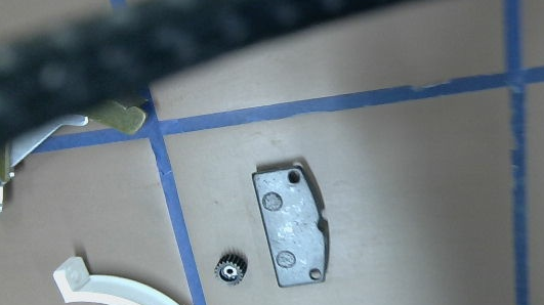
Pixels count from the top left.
1. Could a parallel gripper set to 2 in close around the small dark toothed bearing gear at [232, 266]? Reply YES or NO.
YES
2. I'd like the distance from the camera to the small dark toothed bearing gear at [232, 266]. Use a full sentence.
In camera coordinates, the small dark toothed bearing gear at [232, 266] has a depth of 13.6 in.
